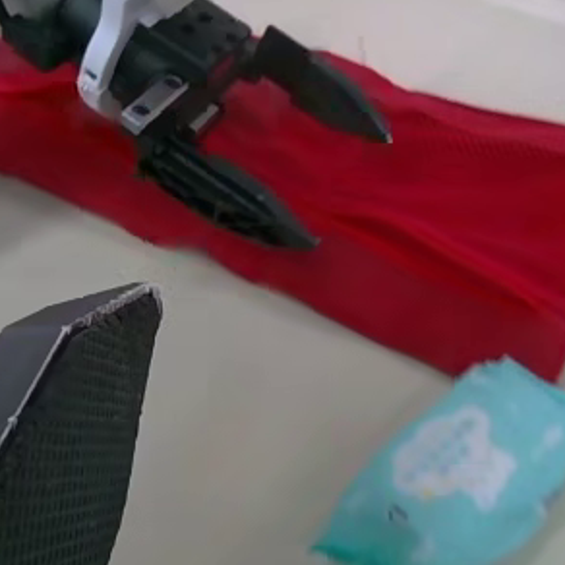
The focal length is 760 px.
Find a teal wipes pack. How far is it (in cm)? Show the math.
Position in the image: (453, 498)
Opposite edges: (407, 429), (517, 549)
Size in pixels = √((517 - 407)² + (549 - 429)²) = 163 px
True size ≈ 4.9 cm
Distance from the camera = focal length · true size / size in pixels = 760 · 4.9 / 163 = 22.8 cm
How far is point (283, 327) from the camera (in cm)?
30.0
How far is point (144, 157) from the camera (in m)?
0.319
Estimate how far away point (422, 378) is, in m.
0.282
